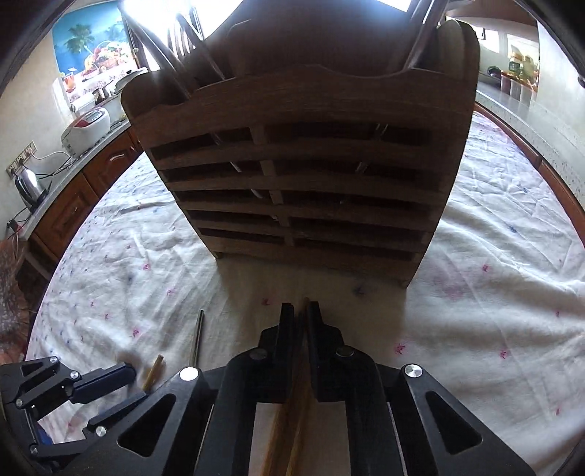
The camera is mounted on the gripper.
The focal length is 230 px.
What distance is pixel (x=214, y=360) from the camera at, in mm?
115 mm
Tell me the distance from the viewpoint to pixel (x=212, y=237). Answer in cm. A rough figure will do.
14 cm
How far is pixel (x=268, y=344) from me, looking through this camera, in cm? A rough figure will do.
9 cm
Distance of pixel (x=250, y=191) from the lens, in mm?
105 mm
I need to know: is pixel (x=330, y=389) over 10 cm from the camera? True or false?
False
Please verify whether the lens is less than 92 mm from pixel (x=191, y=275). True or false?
False
